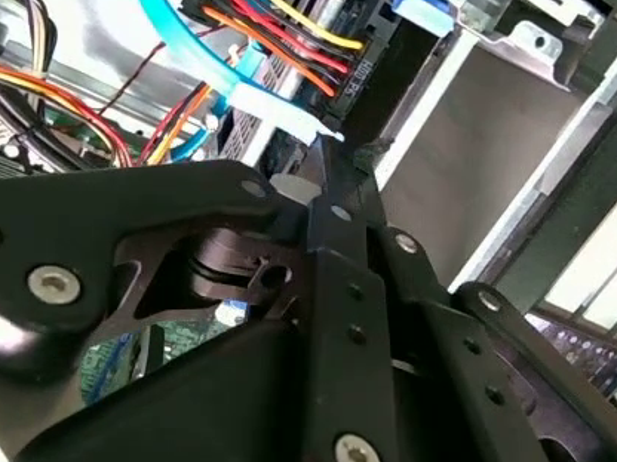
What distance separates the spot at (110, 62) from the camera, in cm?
30.6 cm
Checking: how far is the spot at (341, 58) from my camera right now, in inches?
6.4 in
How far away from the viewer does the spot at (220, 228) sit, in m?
0.106 m
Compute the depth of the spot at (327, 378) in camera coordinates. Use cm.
7.4 cm
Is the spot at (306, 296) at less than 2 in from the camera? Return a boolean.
false
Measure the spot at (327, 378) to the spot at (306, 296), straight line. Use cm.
2.0 cm
